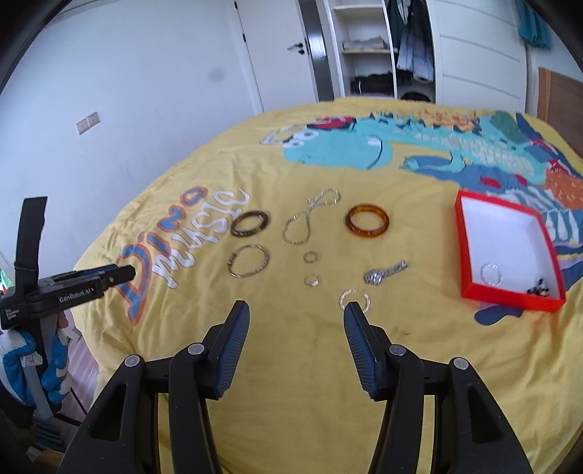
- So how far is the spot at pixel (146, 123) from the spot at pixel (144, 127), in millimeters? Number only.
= 37
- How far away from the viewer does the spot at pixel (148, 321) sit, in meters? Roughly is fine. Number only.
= 0.29
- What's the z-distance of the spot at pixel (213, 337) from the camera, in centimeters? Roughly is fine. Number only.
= 8
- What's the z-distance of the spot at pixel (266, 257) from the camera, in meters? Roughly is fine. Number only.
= 0.36
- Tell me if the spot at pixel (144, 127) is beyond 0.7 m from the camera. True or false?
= true
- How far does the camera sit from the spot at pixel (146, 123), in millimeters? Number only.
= 1193
